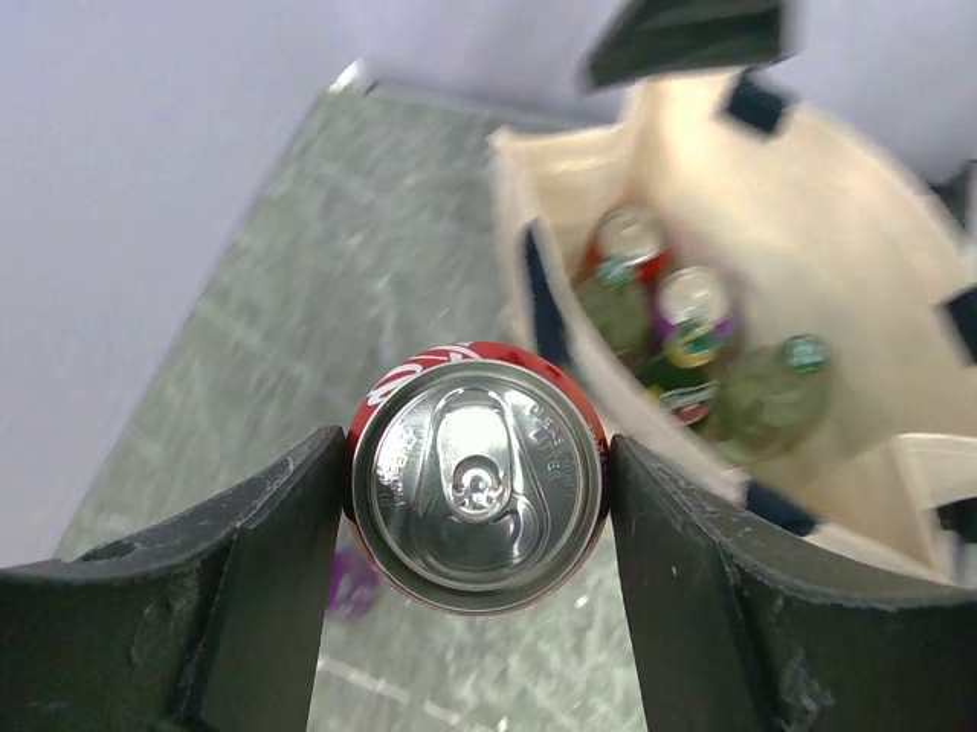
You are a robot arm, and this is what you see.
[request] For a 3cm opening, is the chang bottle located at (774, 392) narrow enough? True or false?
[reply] False
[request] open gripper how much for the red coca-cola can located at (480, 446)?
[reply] 5.5cm or so.
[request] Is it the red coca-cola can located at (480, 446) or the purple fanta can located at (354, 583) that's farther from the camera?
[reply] Farther: the purple fanta can
